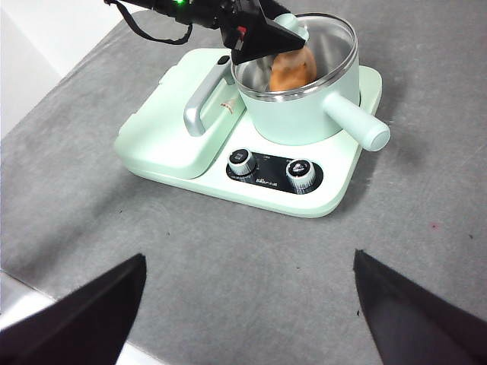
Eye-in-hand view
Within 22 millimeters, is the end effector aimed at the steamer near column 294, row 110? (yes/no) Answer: No
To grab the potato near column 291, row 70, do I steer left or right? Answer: Right
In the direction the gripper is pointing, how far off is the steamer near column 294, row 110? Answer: 30.2 centimeters
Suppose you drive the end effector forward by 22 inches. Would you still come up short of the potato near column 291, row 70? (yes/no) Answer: No
